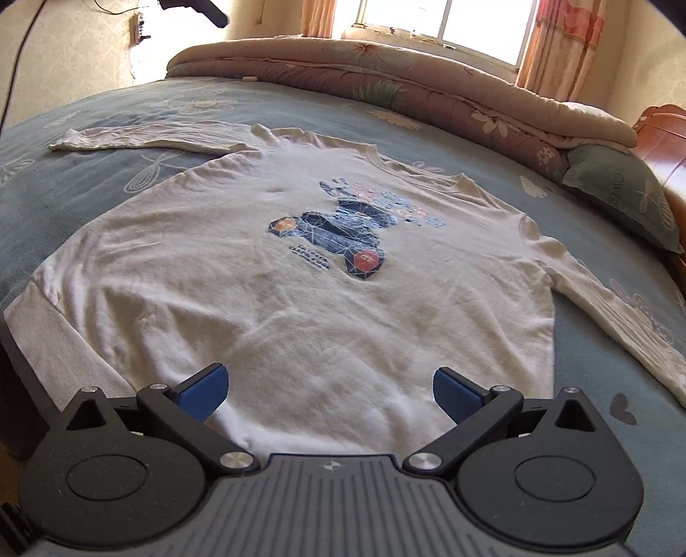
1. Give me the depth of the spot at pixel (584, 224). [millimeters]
499 mm
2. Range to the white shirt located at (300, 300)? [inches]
8.5 in
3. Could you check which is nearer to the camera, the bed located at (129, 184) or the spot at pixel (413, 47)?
the bed located at (129, 184)
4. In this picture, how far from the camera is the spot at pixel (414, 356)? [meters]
0.200 m
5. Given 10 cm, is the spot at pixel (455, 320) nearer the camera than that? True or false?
false
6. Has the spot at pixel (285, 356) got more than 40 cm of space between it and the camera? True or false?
false
